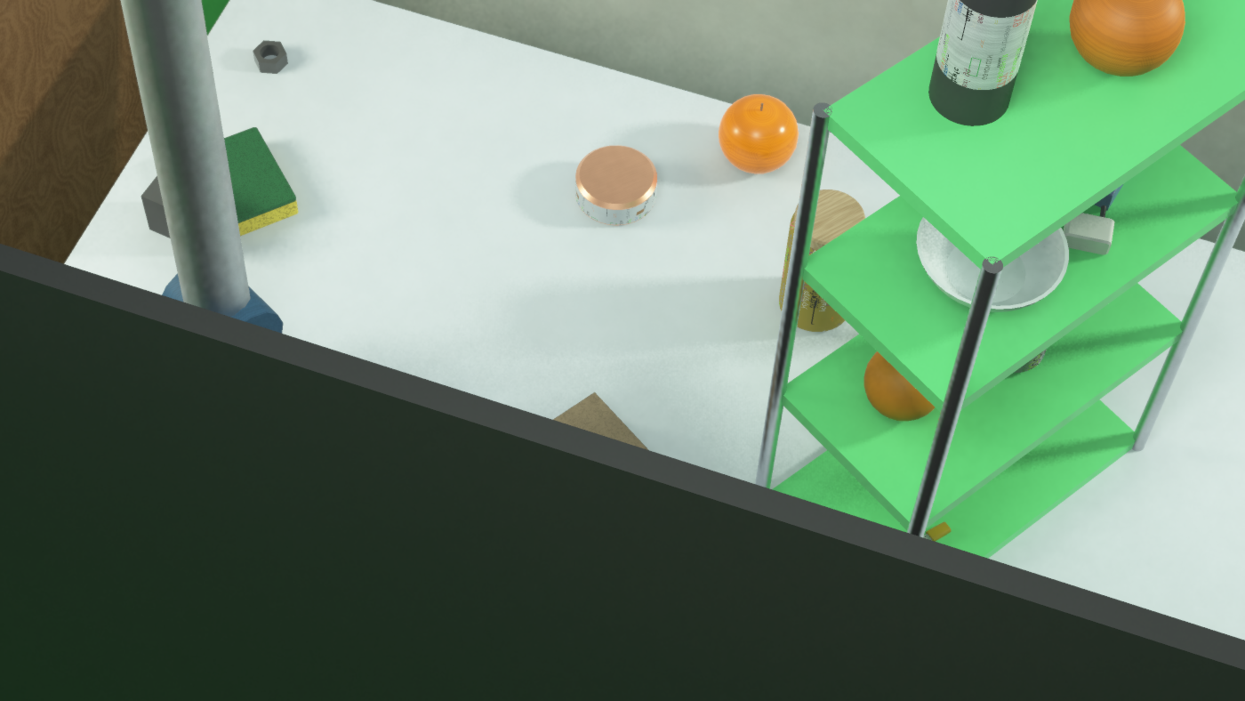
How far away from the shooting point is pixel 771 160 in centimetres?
222.5

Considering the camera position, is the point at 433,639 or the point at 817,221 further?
the point at 817,221

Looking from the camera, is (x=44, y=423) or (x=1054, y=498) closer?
(x=44, y=423)

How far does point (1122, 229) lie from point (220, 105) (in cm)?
102.0

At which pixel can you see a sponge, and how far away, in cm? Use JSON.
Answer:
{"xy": [257, 182], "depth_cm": 221.0}

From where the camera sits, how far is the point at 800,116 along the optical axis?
8.698 ft

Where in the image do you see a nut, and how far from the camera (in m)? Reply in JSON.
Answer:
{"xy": [271, 63], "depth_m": 2.316}

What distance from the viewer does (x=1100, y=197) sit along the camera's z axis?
154.0cm

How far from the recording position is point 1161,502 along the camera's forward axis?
2.059m

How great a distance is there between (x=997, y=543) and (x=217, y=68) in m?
0.983

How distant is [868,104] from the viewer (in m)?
1.569

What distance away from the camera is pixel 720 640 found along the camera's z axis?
4.970ft

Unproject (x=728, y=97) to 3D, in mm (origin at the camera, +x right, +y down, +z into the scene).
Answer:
(132, -315, 2668)

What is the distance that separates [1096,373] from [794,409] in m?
0.272

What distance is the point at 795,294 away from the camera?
5.727 feet

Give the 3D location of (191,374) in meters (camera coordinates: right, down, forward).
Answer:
(-0.295, 0.016, 1.469)

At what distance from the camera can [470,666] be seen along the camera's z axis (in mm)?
1701

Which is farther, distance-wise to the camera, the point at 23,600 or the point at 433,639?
the point at 23,600

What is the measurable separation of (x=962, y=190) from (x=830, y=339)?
2.091ft
